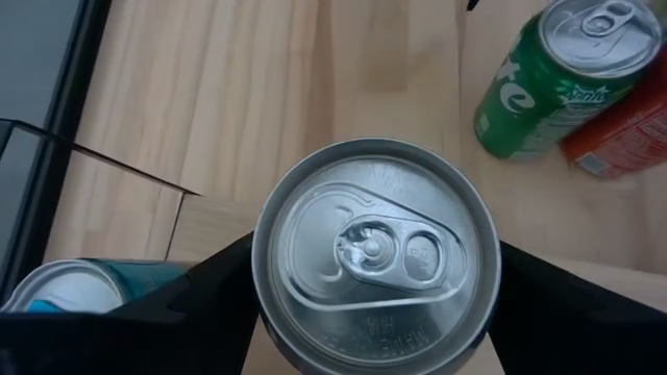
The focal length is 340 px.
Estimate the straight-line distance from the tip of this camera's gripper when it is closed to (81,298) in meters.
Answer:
0.102

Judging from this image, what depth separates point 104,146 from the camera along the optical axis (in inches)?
13.54

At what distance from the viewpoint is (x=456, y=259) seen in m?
0.081

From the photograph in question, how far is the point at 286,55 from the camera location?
340 mm

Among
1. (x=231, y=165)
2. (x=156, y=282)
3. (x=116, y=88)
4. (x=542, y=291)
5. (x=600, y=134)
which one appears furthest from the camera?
(x=116, y=88)

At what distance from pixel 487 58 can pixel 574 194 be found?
141 millimetres

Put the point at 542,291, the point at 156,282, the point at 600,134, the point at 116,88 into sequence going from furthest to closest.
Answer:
1. the point at 116,88
2. the point at 600,134
3. the point at 156,282
4. the point at 542,291

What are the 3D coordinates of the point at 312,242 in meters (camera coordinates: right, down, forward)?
(-0.006, 0.012, 0.082)

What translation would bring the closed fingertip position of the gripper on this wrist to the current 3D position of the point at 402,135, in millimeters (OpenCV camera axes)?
(50, -68, 193)

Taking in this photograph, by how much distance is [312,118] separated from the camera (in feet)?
1.048

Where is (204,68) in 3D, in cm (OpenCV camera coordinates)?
(-13.7, -12.8, 35.1)

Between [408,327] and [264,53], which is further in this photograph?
[264,53]

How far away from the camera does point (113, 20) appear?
385 mm

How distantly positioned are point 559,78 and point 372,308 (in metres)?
0.172

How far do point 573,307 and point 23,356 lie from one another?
81 millimetres

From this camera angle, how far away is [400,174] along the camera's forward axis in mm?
88

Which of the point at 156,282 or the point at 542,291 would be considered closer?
the point at 542,291

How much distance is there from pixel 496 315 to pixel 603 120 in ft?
0.700

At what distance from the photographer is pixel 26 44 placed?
0.375 m

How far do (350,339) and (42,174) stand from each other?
38.7 centimetres

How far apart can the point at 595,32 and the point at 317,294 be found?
0.196 m

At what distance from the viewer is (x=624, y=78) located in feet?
0.551

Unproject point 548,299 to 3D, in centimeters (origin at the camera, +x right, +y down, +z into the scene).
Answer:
(4.3, 2.2, 6.8)

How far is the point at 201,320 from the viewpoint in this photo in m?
0.063

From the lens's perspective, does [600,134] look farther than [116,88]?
No

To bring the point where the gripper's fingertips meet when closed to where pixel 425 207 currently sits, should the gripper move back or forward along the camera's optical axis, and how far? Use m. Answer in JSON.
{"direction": "back", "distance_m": 0.025}

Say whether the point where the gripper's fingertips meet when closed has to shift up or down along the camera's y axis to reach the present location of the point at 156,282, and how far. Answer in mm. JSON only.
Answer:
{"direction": "down", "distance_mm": 19}
